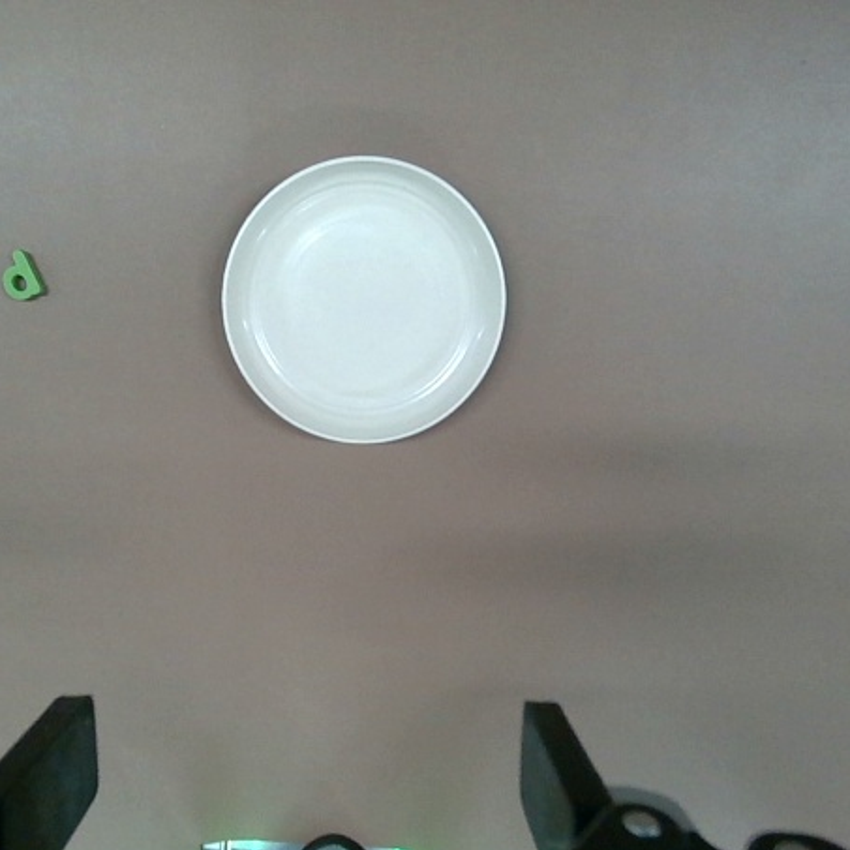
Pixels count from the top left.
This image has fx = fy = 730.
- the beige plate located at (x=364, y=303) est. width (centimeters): 20.0
